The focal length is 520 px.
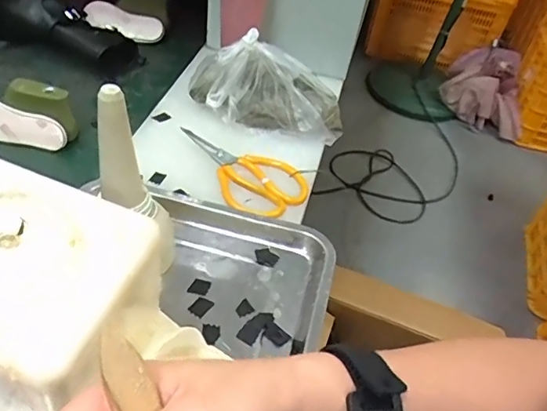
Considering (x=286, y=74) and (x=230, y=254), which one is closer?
(x=230, y=254)

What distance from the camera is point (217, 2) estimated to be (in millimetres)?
777

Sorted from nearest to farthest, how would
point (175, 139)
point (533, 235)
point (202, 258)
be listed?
point (202, 258) → point (175, 139) → point (533, 235)

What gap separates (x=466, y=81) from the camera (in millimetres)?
2632

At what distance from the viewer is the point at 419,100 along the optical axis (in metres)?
2.45

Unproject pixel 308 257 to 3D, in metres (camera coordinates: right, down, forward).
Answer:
(0.038, 0.056, 0.558)

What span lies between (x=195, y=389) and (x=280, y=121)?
1.739ft

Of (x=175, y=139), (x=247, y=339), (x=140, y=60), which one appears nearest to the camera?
(x=247, y=339)

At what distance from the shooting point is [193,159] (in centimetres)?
66.5

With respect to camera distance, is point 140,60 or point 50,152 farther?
point 140,60

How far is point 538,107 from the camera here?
252.5 cm

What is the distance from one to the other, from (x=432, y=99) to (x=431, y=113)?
123 mm

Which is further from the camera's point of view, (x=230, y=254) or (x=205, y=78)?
(x=205, y=78)

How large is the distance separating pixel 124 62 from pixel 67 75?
0.307ft

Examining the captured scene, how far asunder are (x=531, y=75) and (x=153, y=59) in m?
2.27

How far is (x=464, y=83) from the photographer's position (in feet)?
8.65

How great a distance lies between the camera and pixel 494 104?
8.369 feet

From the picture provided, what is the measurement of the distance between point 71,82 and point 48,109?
155 mm

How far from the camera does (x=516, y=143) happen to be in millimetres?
2586

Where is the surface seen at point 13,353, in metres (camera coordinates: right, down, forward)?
(-0.137, 0.078, 0.273)

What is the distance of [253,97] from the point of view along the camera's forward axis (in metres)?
0.72

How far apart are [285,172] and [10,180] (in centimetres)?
35.7

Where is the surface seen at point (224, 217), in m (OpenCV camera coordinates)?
(-0.054, 0.013, 0.575)
